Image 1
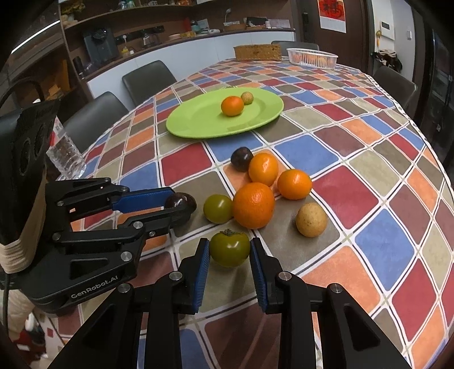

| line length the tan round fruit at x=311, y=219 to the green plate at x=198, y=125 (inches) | 10 |
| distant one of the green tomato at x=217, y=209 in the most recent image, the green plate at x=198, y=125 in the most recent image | green plate |
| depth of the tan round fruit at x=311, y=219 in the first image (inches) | 5 |
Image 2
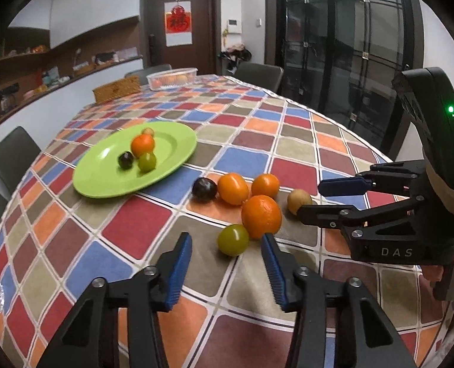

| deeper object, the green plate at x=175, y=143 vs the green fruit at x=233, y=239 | green plate |
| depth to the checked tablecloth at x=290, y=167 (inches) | 10 |
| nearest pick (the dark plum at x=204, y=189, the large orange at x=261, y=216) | large orange |
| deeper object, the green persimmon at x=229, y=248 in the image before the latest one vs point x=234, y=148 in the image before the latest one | point x=234, y=148 in the image before the latest one |
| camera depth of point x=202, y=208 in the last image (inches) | 8 |
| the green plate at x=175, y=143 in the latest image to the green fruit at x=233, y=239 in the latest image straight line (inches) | 8 |
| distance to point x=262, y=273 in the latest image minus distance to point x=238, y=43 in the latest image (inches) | -66 |
